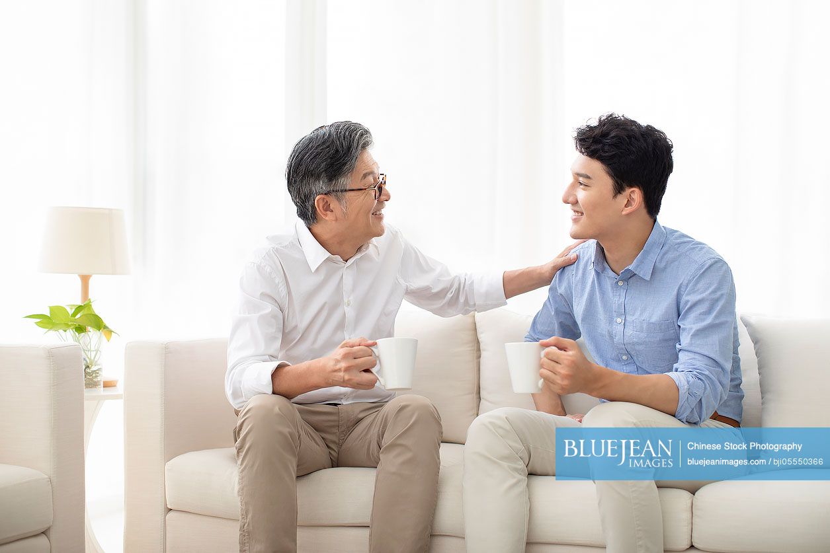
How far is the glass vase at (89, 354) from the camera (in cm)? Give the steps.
Endpoints: (70, 330), (97, 388)
Actual size ≈ 23.0 cm
Apparent size = √((97 − 70)² + (388 − 330)²) = 64 px
Focal length ≈ 700 px
Depth = focal length × actual size / apparent size = 700 × 23.0 / 64 = 251.6 cm
